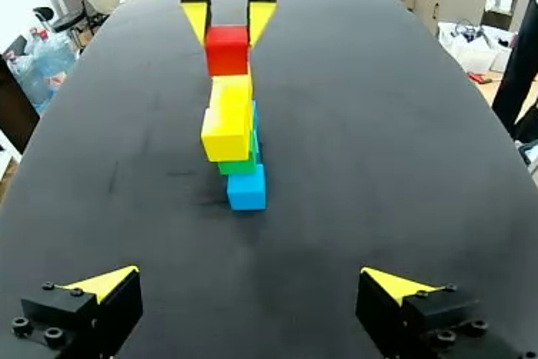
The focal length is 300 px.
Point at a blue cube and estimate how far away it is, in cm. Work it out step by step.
Location: (244, 188)
Edge pixels: (227, 189), (264, 187)
Apparent size = √((264 − 227)² + (189 − 187)²) = 37 px
Actual size ≈ 3.1 cm
Depth = focal length × actual size / apparent size = 300 × 3.1 / 37 = 25.1 cm
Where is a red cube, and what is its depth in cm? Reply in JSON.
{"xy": [226, 40], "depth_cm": 20.5}
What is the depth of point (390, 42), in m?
0.429
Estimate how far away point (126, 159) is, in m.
0.326
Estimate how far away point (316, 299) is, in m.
0.212
